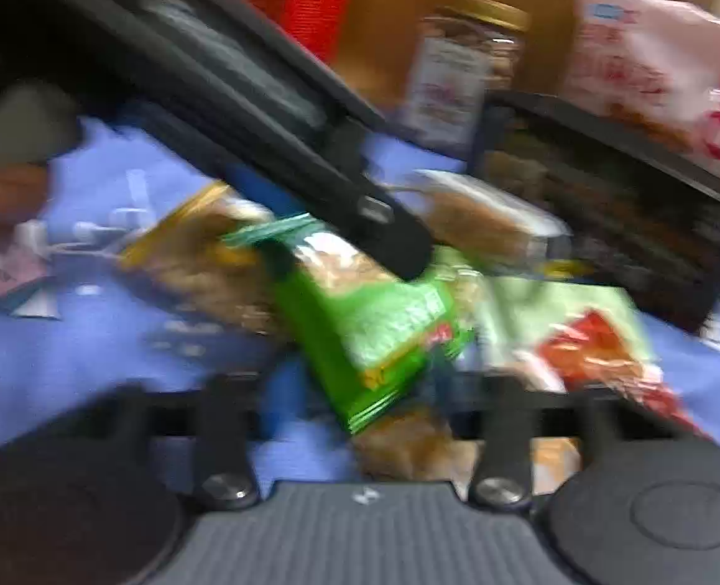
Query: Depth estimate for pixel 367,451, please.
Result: roughly 13.9 cm
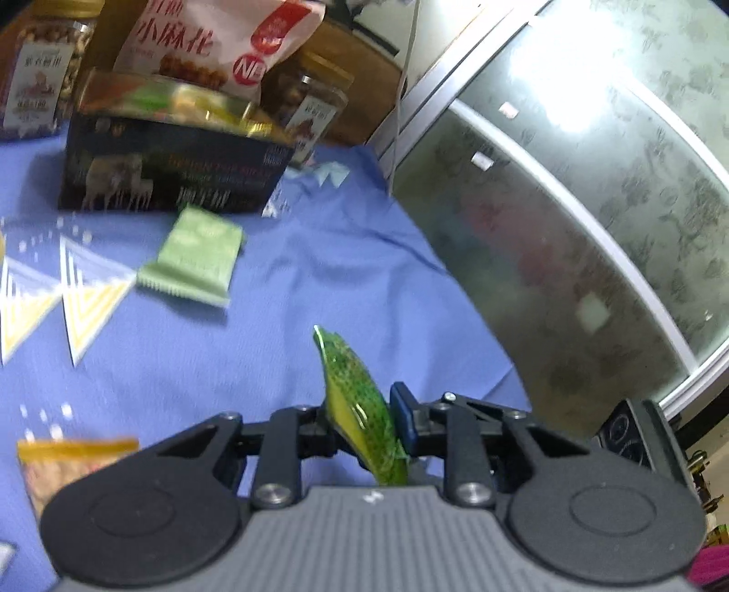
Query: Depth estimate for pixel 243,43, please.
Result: roughly 28.1 cm
